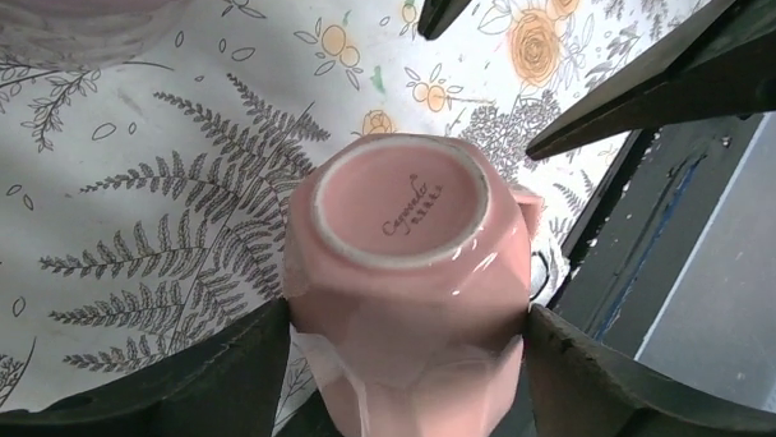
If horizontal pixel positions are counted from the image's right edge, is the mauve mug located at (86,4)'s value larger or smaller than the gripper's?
larger
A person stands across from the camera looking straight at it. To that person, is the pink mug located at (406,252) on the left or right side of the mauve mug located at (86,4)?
left
